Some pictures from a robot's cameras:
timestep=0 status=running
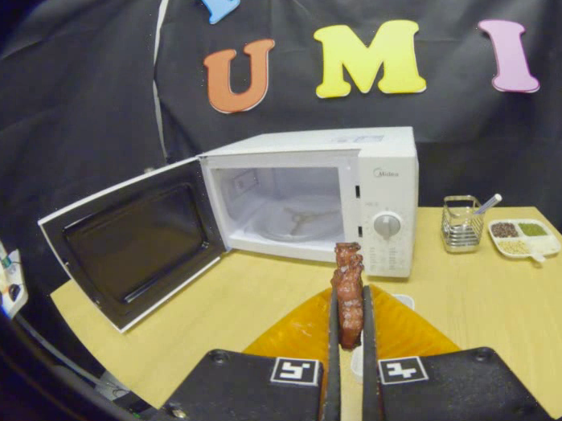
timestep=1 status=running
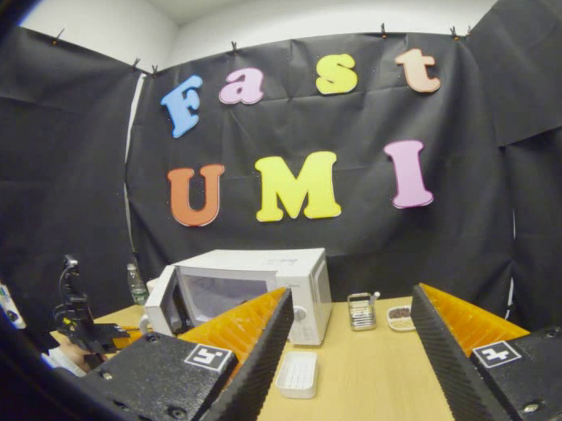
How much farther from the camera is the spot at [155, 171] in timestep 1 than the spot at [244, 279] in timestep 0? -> 662 millimeters
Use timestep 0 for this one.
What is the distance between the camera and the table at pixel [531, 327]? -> ~198 millimeters
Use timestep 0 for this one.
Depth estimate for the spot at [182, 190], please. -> ~506 millimeters
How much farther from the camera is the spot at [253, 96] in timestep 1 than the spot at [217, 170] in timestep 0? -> 570 millimeters
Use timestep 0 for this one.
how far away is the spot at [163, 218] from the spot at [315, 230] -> ~330 millimeters
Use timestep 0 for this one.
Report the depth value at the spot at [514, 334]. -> ~206 millimeters
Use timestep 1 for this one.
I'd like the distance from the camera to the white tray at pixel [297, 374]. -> ~438 millimeters
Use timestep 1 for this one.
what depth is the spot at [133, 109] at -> ~1207 millimeters
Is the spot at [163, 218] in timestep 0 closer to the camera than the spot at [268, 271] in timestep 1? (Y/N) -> Y
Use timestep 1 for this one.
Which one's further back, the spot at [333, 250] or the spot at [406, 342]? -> the spot at [333, 250]
